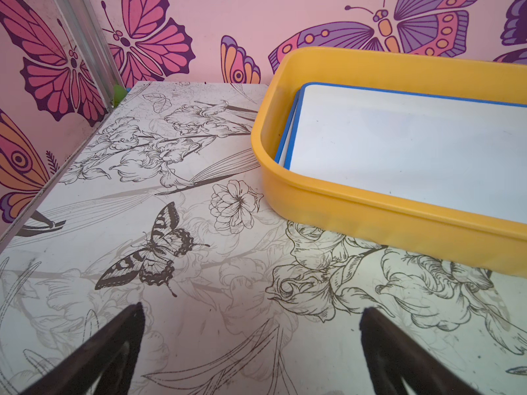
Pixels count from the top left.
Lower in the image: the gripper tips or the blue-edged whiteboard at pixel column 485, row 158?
the gripper tips
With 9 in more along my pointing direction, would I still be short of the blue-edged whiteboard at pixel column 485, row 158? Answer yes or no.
no
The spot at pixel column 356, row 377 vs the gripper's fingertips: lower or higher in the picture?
lower
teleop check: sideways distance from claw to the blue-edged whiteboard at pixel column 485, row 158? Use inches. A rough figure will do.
right: 9 in
